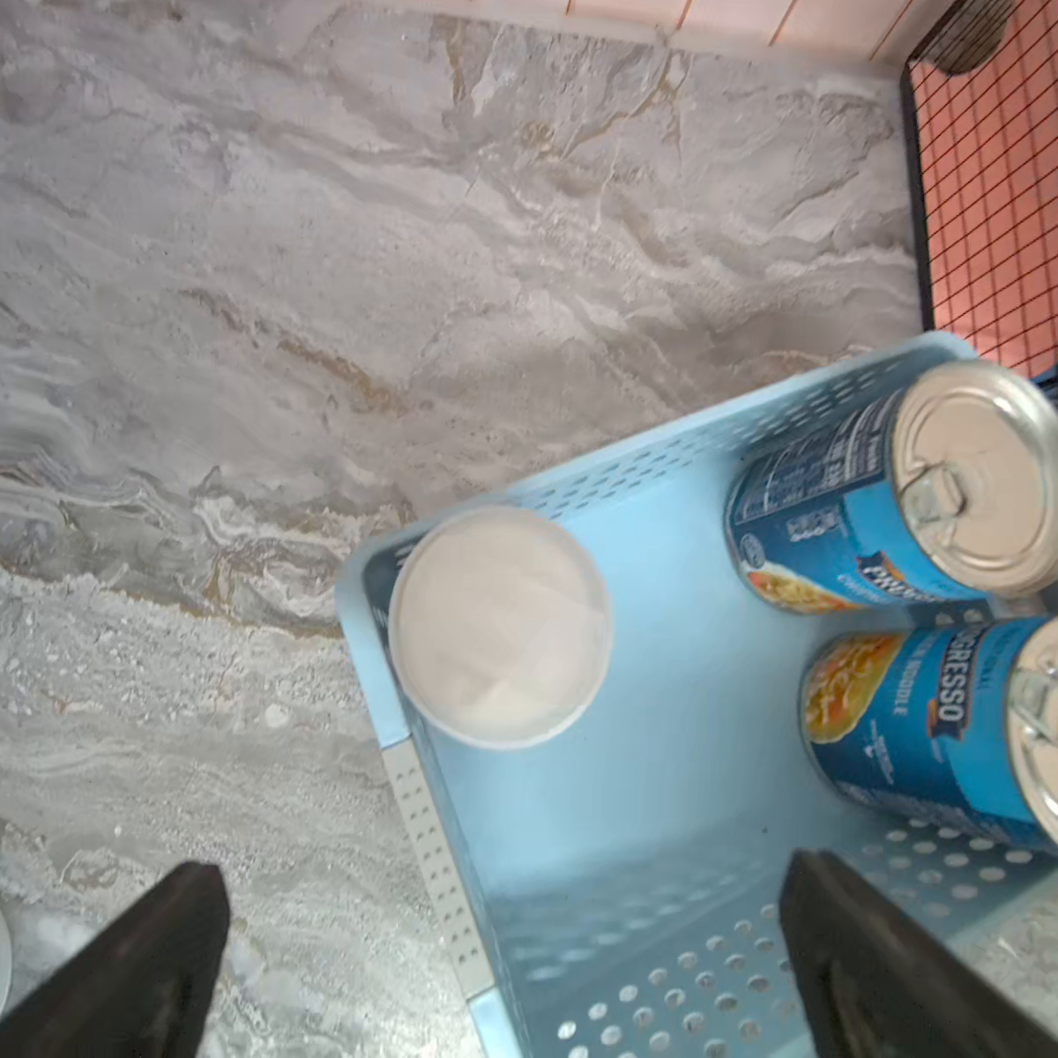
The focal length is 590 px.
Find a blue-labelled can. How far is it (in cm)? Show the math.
Pixel: (922, 501)
Edge pixels: (894, 392), (913, 602)
Span in pixels = √((913 - 894)² + (602 - 392)²) = 211 px
Physical span ≈ 7.6 cm
Distance = focal length × physical span / span in pixels = 590 × 7.6 / 211 = 21.3 cm
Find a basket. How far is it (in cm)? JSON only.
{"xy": [605, 846], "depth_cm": 28.1}
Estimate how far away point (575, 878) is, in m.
0.276
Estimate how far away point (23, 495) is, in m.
0.270
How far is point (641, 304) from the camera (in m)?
0.338
